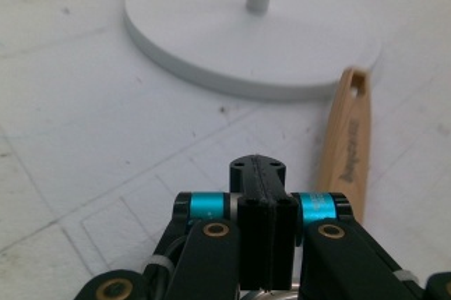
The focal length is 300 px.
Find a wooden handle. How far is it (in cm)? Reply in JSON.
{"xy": [346, 145], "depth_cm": 15.0}
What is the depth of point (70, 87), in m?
0.18
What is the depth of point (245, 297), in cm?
10.0
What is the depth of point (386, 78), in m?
0.23
